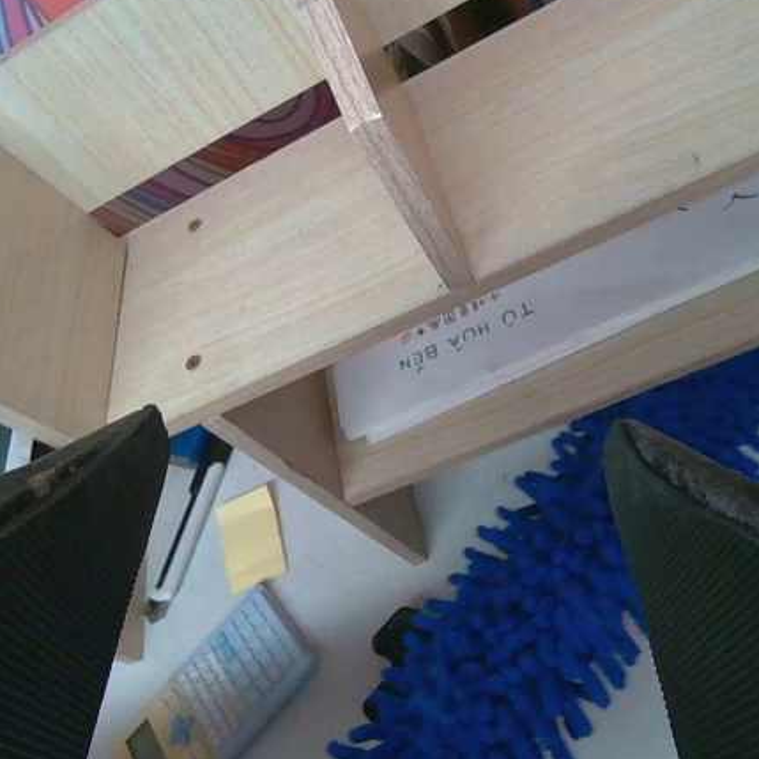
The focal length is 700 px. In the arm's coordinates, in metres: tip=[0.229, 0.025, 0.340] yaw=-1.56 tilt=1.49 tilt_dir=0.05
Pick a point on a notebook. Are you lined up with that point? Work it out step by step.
Notebook: pixel (745, 227)
Going straight down, the gripper lands at: (603, 642)
Offset right in the picture ~ 0.109 m
Offset up in the picture ~ 0.187 m
Picture right, in the arm's axes = (cos(yaw), sin(yaw)) = (cos(-1.56), sin(-1.56)) = (0.011, -1.000)
Picture up, in the arm's axes = (-sin(yaw), cos(yaw)) = (1.000, 0.011)
Move = offset right * picture right + offset up * picture up = 0.109 * (0.011, -1.000) + 0.187 * (1.000, 0.011) = (0.188, -0.107) m
Target = tip + move = (0.229, 0.025) + (0.188, -0.107) = (0.417, -0.082) m
Distance to move = sqrt(0.188**2 + (-0.107)**2) = 0.216 m
Lined up (within 0.02 m)? 0.216 >= 0.02, so no
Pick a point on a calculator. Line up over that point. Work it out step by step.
Calculator: pixel (255, 660)
Going straight down, the gripper lands at: (603, 642)
Offset right in the picture ~ -0.259 m
Offset up in the picture ~ 0.028 m (as if seen from straight overhead; perspective puts the point's pixel below the landing spot)
Picture right, in the arm's axes = (cos(yaw), sin(yaw)) = (cos(-1.56), sin(-1.56)) = (0.011, -1.000)
Picture up, in the arm's axes = (-sin(yaw), cos(yaw)) = (1.000, 0.011)
Move = offset right * picture right + offset up * picture up = -0.259 * (0.011, -1.000) + 0.028 * (1.000, 0.011) = (0.025, 0.259) m
Target = tip + move = (0.229, 0.025) + (0.025, 0.259) = (0.254, 0.284) m
Distance to move = sqrt(0.025**2 + 0.259**2) = 0.260 m
Lined up before moving (within 0.02 m)? 0.260 >= 0.02, so no
